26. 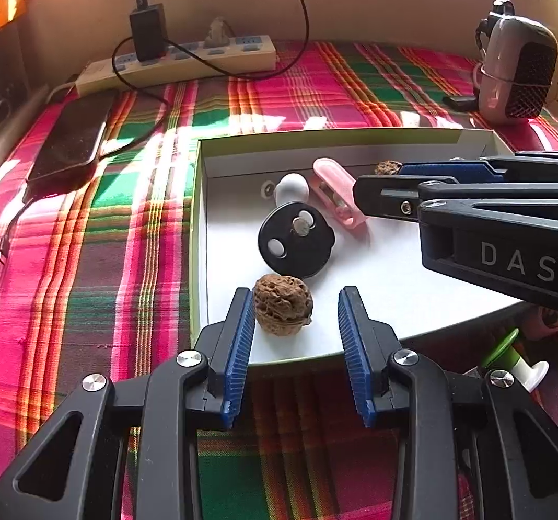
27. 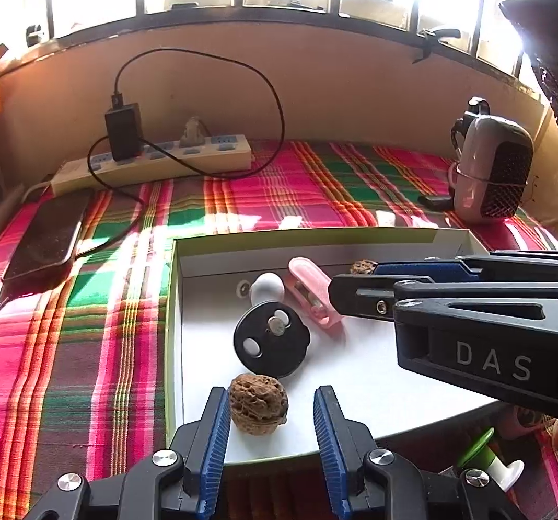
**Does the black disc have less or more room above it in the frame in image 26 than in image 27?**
less

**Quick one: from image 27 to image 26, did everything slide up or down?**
up

